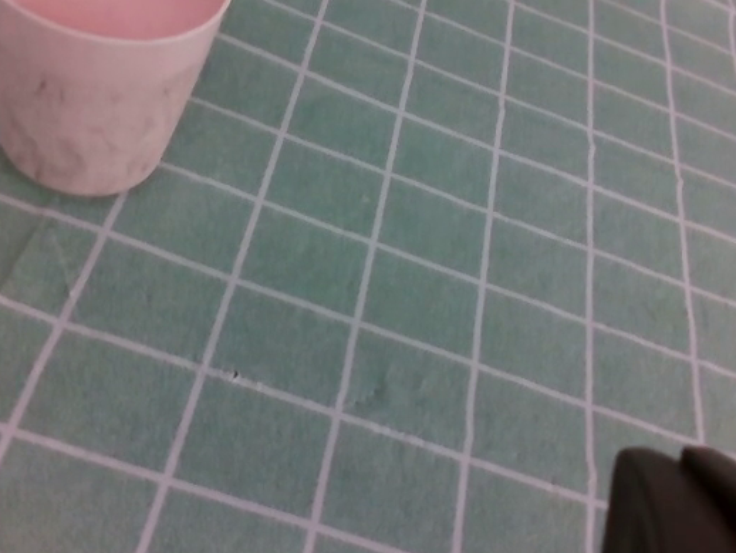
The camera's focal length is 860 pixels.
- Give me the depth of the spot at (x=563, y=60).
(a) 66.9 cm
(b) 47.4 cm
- b
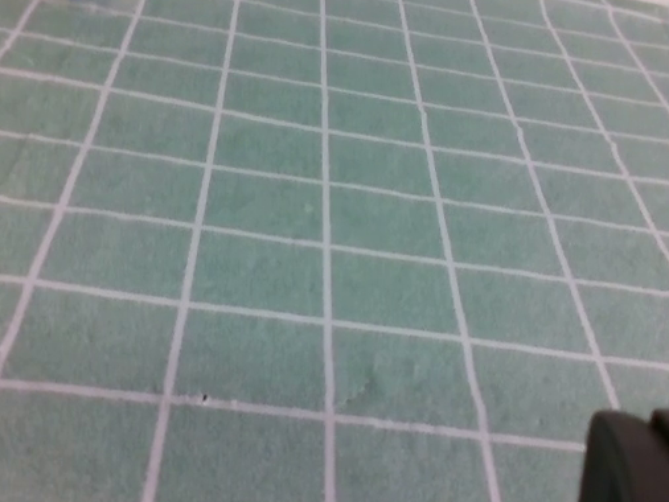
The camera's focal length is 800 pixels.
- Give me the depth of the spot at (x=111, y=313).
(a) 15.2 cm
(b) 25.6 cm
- b
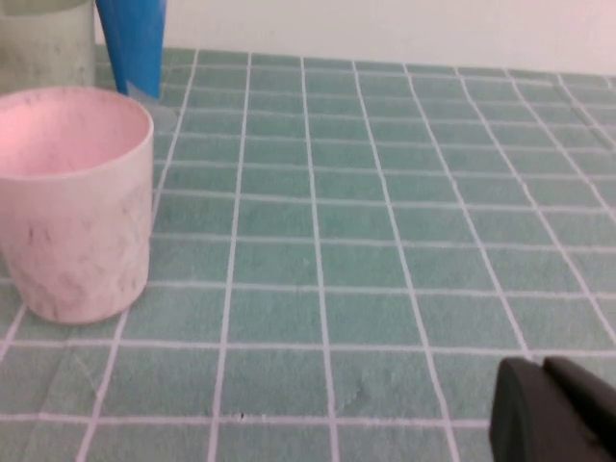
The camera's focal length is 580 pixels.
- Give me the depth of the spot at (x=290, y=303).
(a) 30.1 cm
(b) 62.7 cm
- a
